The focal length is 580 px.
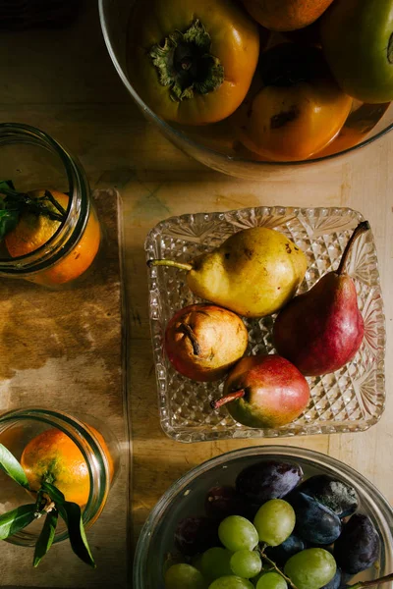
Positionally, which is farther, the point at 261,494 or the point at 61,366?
the point at 61,366

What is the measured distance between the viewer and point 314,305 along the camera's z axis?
1.88 ft

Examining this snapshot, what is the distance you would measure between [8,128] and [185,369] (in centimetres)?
31

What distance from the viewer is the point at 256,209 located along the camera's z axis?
65cm

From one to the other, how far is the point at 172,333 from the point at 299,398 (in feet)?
0.46

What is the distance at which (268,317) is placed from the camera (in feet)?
2.17

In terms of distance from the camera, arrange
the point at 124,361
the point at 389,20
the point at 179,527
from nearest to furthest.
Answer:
the point at 389,20 < the point at 179,527 < the point at 124,361

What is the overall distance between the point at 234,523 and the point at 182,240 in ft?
1.04

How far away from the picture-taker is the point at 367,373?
65cm

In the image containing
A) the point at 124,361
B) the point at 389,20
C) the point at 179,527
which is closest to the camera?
the point at 389,20

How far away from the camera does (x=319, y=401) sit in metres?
0.66

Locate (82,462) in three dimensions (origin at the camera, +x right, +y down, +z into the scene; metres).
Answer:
(-0.12, 0.17, 0.58)

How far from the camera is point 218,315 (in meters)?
0.57

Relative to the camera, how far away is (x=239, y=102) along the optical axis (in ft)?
1.84

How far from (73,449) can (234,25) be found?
1.43 ft

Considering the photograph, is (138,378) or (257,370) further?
(138,378)

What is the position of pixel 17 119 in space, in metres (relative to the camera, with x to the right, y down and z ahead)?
(-0.22, -0.22, 0.71)

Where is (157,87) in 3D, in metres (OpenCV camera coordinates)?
(-0.04, -0.19, 0.54)

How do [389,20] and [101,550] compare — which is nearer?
[389,20]

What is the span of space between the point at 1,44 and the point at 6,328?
35 centimetres

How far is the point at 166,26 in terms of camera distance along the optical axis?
0.52 m

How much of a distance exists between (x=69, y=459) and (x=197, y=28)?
43cm

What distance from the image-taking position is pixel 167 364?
65cm
